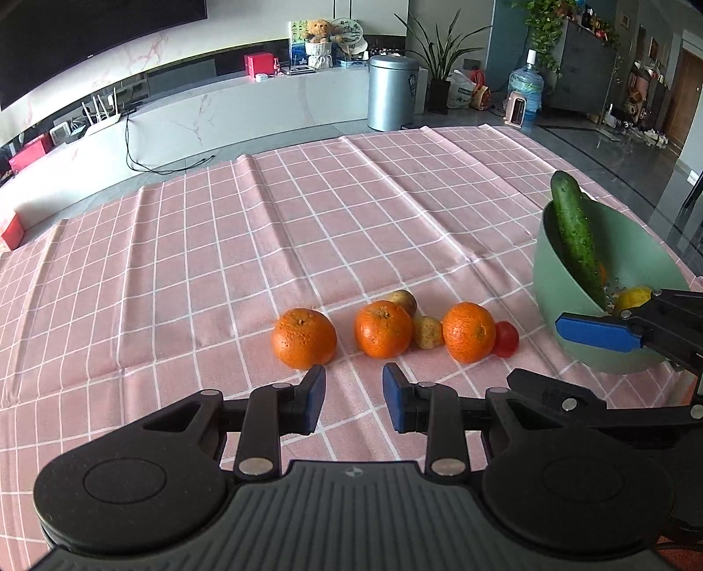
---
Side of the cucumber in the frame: right.
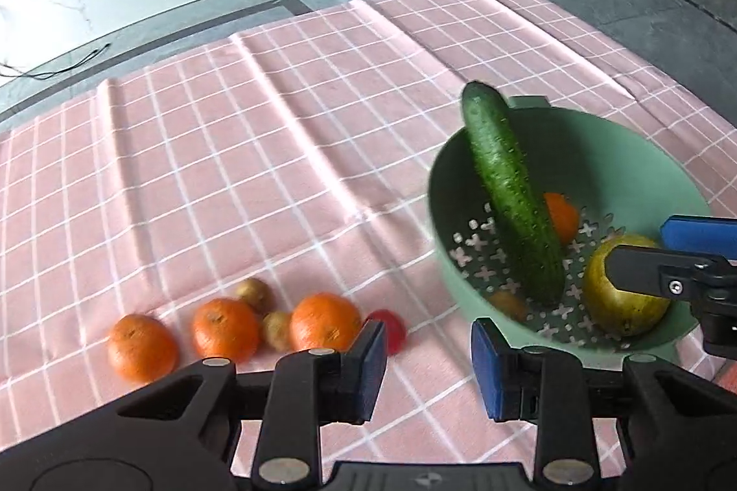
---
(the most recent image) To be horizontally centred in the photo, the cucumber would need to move left.
